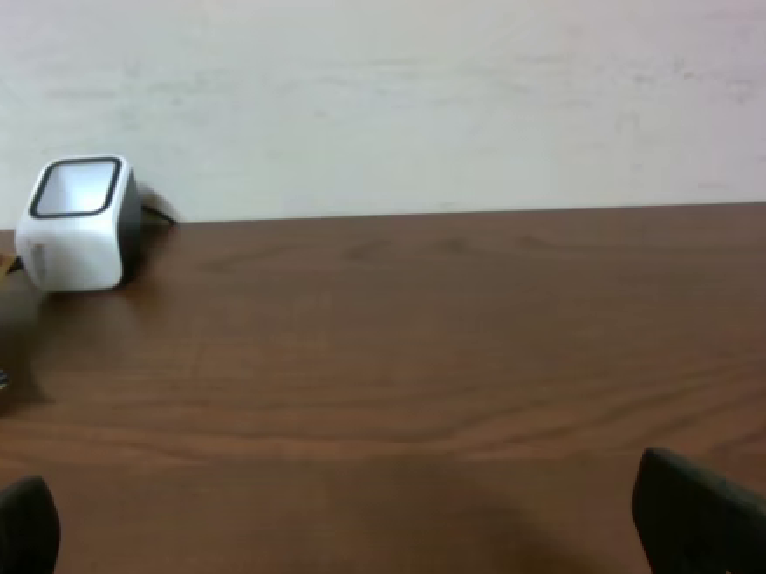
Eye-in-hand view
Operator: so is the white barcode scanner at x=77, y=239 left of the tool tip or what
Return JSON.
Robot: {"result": true}
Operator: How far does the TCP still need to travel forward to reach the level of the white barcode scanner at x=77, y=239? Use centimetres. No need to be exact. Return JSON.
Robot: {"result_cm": 38}
